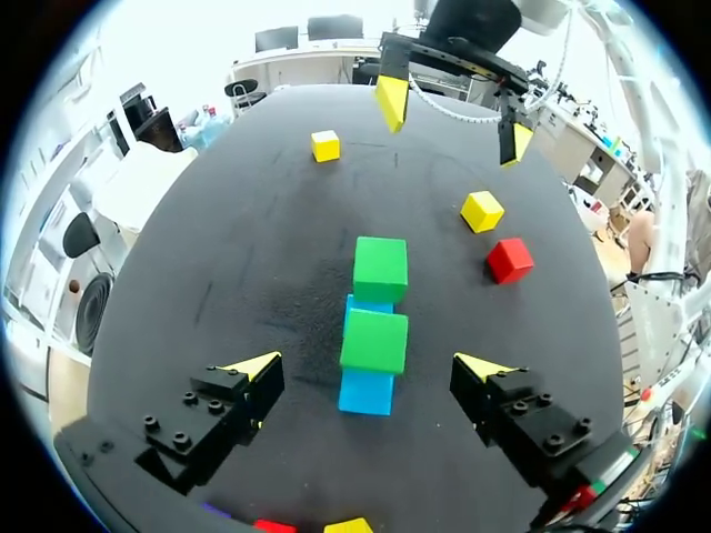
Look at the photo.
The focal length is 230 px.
### Would a coin placed midway between the yellow cube at (482, 211) and the blue cube at (367, 391) be on the right of the blue cube at (367, 391) in the photo?
yes

### Which has fewer pixel columns between it and the image's left edge: the red cube at (509, 260) or the blue cube at (367, 391)?
the blue cube

### Wiping the photo from its right edge toward its left edge, which gets reached sooner, the green cube at (376, 335) or the red cube at (509, 260)?
the red cube

### To set a cup down right next to the yellow cube at (482, 211), which side of the image should it go on, right or left?
right

### Suppose the red cube at (509, 260) and the green cube at (376, 335) were aligned directly in front of the lens, one behind the other. Which would be hidden, the green cube at (376, 335) or the red cube at (509, 260)?
the red cube

